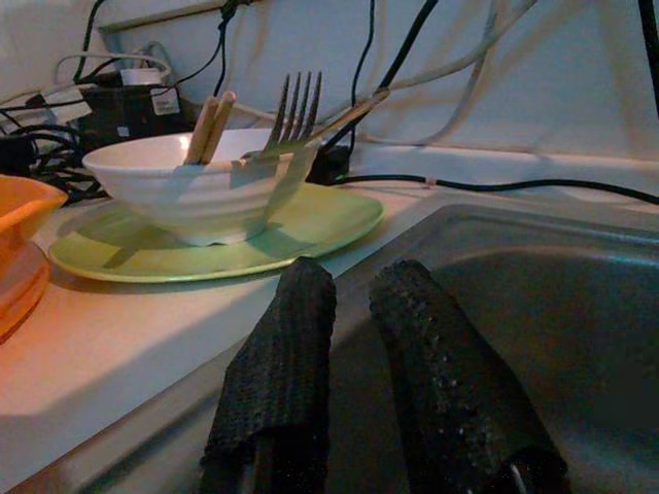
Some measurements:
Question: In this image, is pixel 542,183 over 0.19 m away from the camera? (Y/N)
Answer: Y.

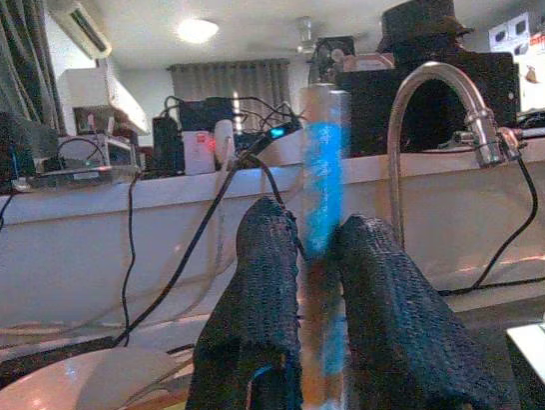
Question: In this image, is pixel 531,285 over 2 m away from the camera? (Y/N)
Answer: N.

